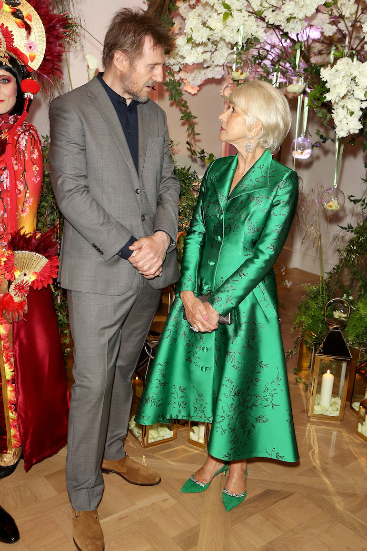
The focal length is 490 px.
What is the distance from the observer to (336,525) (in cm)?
203

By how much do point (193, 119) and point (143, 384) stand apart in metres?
1.85

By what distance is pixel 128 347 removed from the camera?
80.8 inches

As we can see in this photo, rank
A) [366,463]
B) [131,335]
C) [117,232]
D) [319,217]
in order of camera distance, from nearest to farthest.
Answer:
1. [117,232]
2. [131,335]
3. [366,463]
4. [319,217]

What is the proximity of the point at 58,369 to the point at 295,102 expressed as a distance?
4.52 metres

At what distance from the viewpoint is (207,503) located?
6.95ft

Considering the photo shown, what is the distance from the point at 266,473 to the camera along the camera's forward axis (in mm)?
2366

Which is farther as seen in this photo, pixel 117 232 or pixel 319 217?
pixel 319 217

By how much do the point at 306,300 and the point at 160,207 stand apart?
1.74 meters

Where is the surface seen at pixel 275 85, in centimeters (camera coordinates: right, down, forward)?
(48, -99, 255)

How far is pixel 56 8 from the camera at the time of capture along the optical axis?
7.92ft

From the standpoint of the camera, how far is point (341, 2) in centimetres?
228

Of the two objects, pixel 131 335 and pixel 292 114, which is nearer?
pixel 131 335

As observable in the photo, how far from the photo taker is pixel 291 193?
186 cm

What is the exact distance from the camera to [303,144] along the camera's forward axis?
254 cm

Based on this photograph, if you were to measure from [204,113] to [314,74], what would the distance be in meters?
0.97

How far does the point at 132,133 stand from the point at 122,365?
37.4 inches

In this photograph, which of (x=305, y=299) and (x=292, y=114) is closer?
(x=305, y=299)

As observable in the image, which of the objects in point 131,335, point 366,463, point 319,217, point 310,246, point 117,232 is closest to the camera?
point 117,232

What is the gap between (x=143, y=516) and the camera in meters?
2.02

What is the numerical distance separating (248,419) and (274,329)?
0.38 m

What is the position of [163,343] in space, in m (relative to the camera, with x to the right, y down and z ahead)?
(-0.09, 0.28, 2.04)

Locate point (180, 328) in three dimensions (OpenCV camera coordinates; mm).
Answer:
(-12, 221, 2026)
